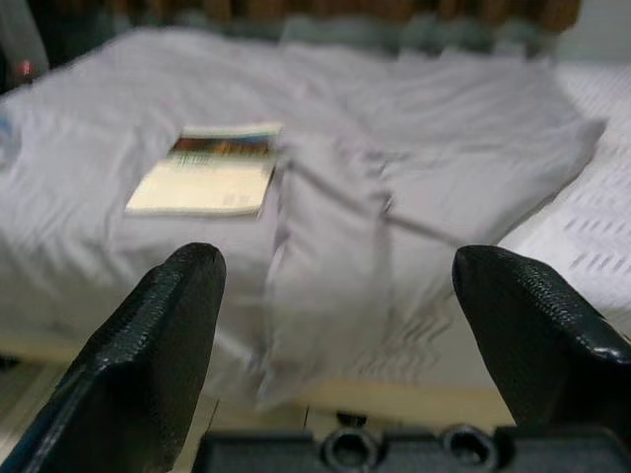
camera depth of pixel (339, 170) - 55.5cm
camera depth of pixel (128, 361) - 5.8cm
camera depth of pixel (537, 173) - 59.2cm
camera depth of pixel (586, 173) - 65.6cm
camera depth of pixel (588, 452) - 4.7cm
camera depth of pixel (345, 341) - 46.4cm
